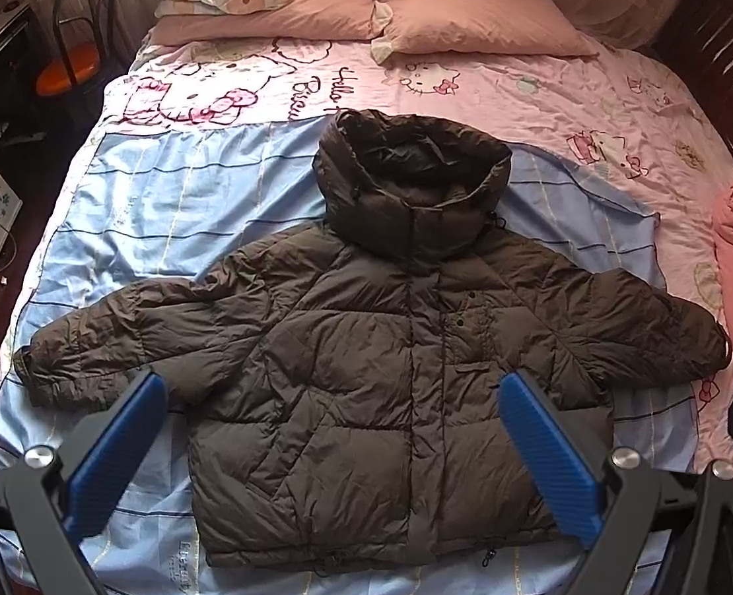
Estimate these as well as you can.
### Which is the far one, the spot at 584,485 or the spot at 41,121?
the spot at 41,121

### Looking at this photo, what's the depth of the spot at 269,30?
36.6 inches

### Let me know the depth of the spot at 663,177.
31.5 inches

